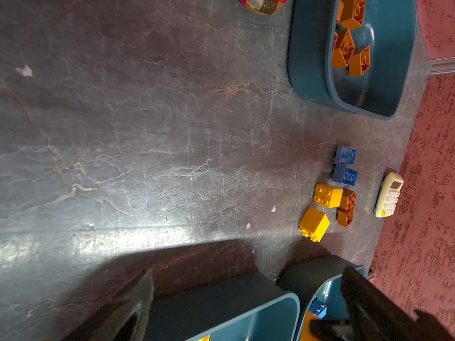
gripper aperture needed for the yellow brick at (x=314, y=223), in millimeters? -> 43 millimeters
Depth reading at the yellow brick at (x=314, y=223), in millimeters? -> 320 millimeters
